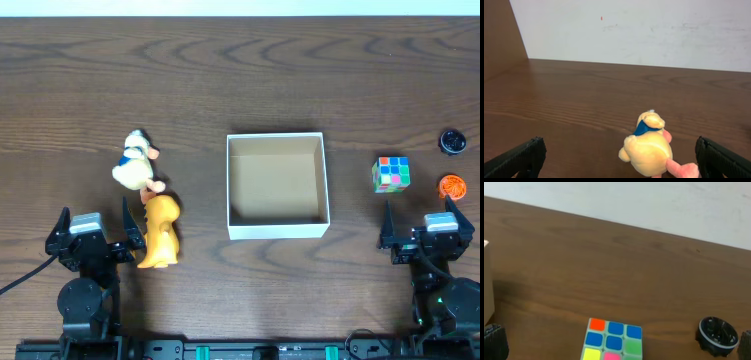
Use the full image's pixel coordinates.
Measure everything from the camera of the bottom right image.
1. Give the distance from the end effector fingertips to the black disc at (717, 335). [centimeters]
The distance from the fingertips to the black disc at (717, 335) is 26.8 centimeters.
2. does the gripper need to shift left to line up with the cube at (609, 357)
Yes
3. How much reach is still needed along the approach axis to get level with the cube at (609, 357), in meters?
Moving straight along its axis, the tool tip reaches the level of the cube at (609, 357) after 0.091 meters.
